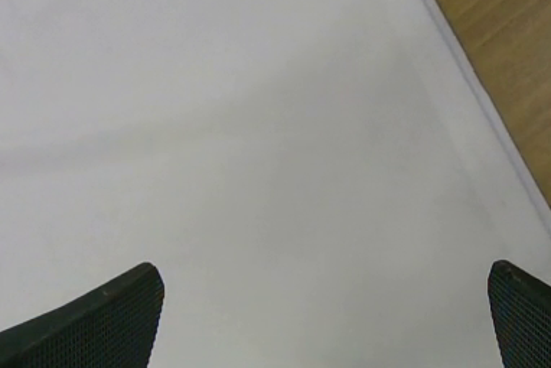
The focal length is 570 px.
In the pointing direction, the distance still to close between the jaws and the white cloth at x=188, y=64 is 6.9 in.
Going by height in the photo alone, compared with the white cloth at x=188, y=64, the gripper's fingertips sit lower.
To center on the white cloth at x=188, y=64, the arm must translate left.
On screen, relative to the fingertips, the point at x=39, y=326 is lower.
